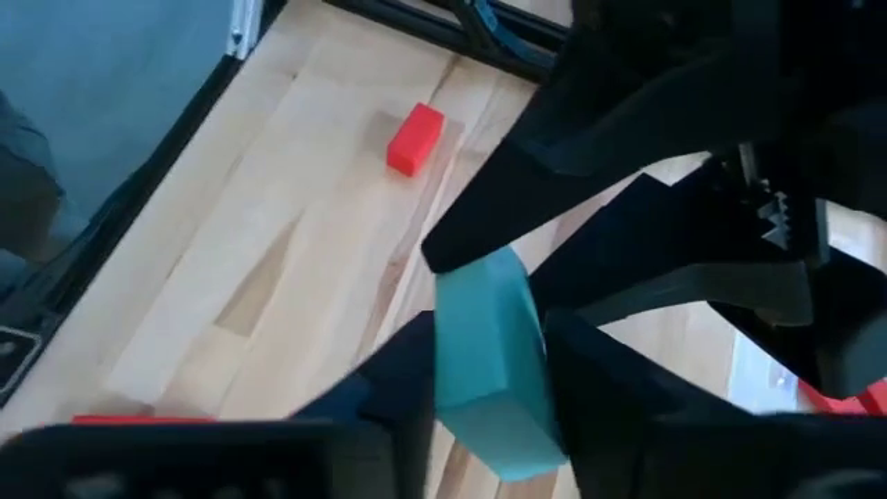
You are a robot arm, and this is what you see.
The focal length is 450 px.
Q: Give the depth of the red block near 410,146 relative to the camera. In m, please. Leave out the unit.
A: 0.409
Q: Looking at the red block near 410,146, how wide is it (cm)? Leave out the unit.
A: 3.5
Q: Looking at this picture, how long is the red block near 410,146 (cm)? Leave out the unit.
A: 6.7
